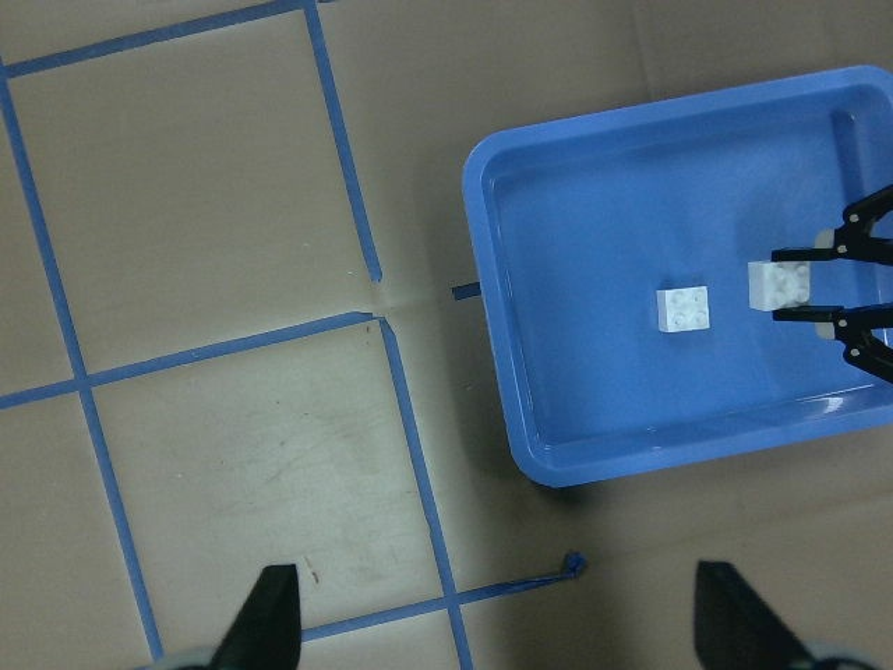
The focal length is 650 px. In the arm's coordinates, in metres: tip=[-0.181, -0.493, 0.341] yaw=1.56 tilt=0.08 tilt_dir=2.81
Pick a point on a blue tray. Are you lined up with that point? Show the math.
Blue tray: pixel (600, 210)
Where the gripper would land: (458, 396)
Error right in the image ≈ 0.112 m
Error up in the image ≈ 0.142 m
Image right, in the arm's axes = (cos(yaw), sin(yaw)) = (cos(1.56), sin(1.56)) = (0.011, 1.000)
Image up, in the arm's axes = (-sin(yaw), cos(yaw)) = (-1.000, 0.011)
Move = error right · image right + error up · image up = 0.112 · (0.011, 1.000) + 0.142 · (-1.000, 0.011) = (-0.141, 0.114) m
Target = tip + move = (-0.181, -0.493) + (-0.141, 0.114) = (-0.322, -0.379) m
Distance to move = √((-0.141)² + 0.114²) = 0.181 m
Lined up (within 0.02 m)? 0.181 ≥ 0.02, so no
